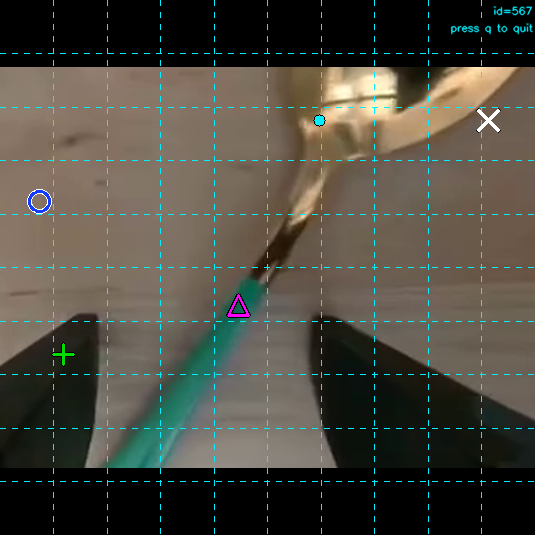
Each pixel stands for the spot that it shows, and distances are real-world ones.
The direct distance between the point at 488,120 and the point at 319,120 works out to 26 mm.
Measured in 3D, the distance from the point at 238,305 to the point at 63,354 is 32 mm.
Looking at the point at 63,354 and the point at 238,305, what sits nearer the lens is the point at 63,354.
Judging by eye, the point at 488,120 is 95 mm from the camera.
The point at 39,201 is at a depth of 91 mm.
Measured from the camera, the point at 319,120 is 91 mm away.
